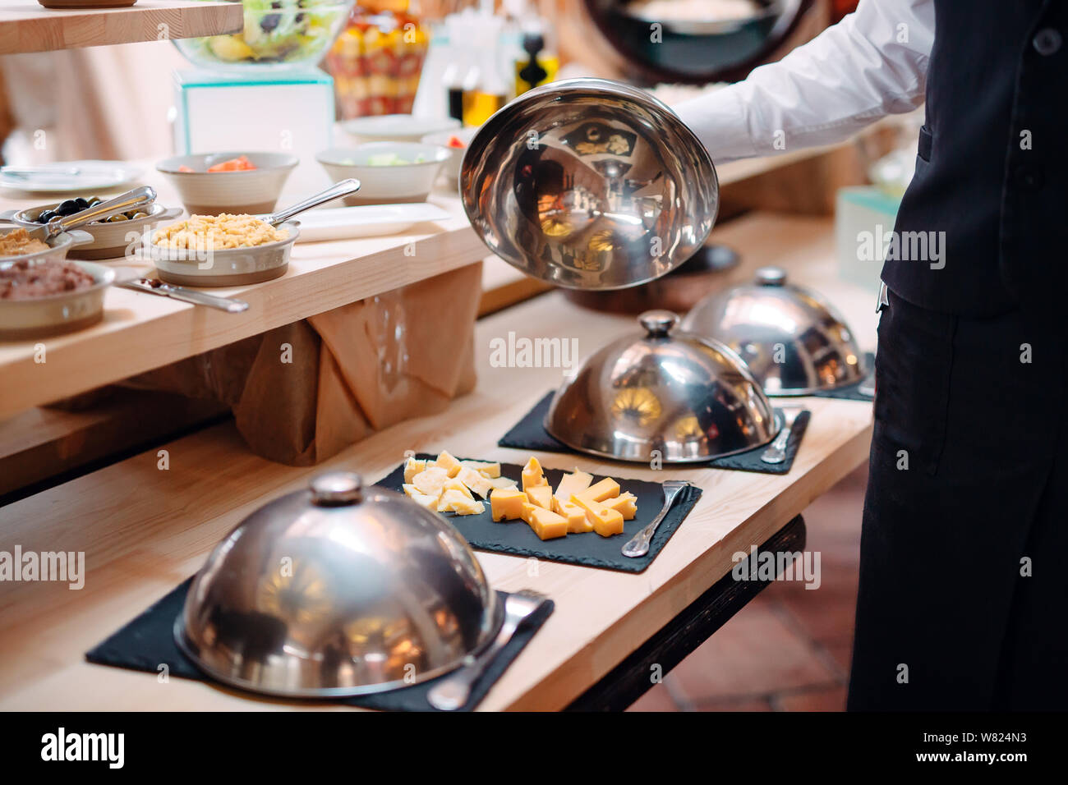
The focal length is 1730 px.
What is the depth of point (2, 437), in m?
1.727
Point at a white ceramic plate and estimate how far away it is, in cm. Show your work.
Pixel: (365, 220)
Edge pixels: (300, 227), (447, 212)
Apparent span = sqrt((447 - 300)**2 + (227 - 212)**2) = 148 px
Actual span ~ 14.5 cm
Depth = focal length * actual span / apparent span = 1730 * 14.5 / 148 = 169.5 cm
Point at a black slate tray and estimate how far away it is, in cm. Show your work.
Pixel: (163, 649)
Edge pixels: (92, 649), (502, 671)
Apparent span = sqrt((502 - 92)**2 + (671 - 649)**2) = 411 px
Actual span ~ 33.1 cm
Depth = focal length * actual span / apparent span = 1730 * 33.1 / 411 = 139.3 cm
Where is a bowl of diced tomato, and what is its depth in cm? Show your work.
Pixel: (228, 181)
Edge pixels: (170, 181), (287, 178)
Apparent span = sqrt((287 - 170)**2 + (181 - 178)**2) = 117 px
Actual span ~ 11.4 cm
Depth = focal length * actual span / apparent span = 1730 * 11.4 / 117 = 168.6 cm
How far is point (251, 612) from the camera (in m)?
1.332
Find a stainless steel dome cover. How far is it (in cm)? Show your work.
Pixel: (338, 597)
Edge pixels: (184, 610), (485, 581)
Apparent span = sqrt((485 - 184)**2 + (610 - 581)**2) = 302 px
Actual span ~ 23.6 cm
Depth = focal length * actual span / apparent span = 1730 * 23.6 / 302 = 135.2 cm
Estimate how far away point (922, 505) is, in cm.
158.5
